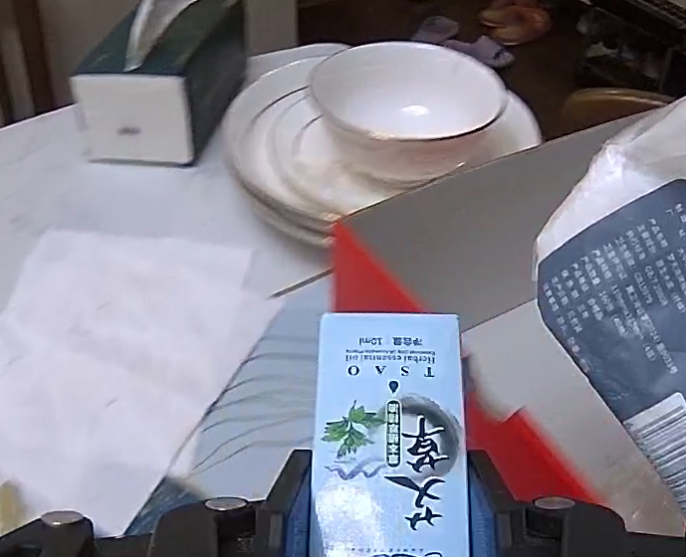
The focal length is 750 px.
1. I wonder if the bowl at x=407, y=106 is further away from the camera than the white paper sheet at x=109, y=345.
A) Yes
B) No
A
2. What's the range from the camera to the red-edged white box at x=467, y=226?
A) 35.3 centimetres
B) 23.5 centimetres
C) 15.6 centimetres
A
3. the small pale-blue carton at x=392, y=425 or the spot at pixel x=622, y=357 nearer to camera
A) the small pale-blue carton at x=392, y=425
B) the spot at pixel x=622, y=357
A
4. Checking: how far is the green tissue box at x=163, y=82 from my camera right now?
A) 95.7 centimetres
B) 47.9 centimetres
B
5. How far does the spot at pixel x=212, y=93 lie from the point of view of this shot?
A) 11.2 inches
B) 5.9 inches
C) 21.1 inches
C
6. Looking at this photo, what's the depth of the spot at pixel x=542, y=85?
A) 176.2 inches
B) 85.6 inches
B
